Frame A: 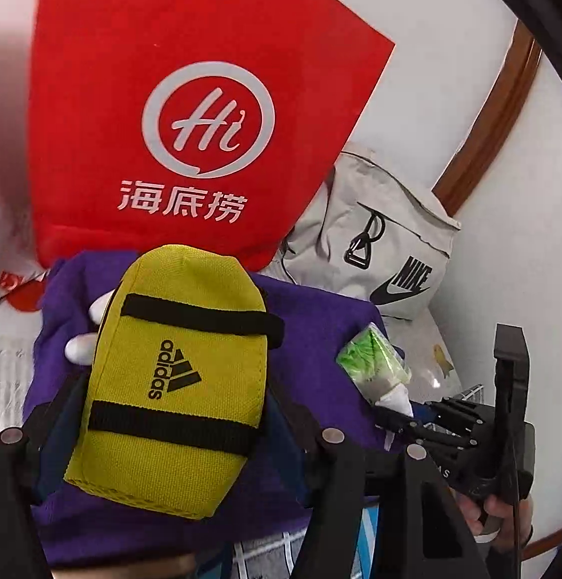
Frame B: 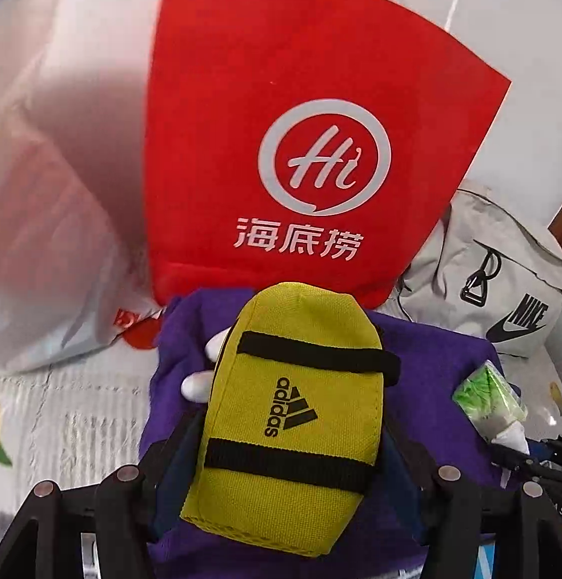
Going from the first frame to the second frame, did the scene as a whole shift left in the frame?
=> no
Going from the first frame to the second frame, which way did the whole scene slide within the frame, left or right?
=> right
